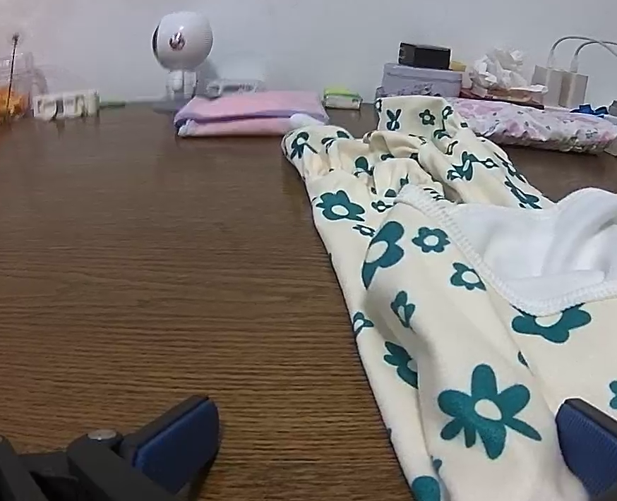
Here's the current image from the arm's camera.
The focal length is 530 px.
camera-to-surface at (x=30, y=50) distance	27.2 inches
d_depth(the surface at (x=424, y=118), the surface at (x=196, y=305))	6.8 inches
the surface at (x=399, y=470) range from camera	5.4 inches
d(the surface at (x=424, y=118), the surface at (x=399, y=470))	12.1 inches
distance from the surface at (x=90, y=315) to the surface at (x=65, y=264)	2.1 inches
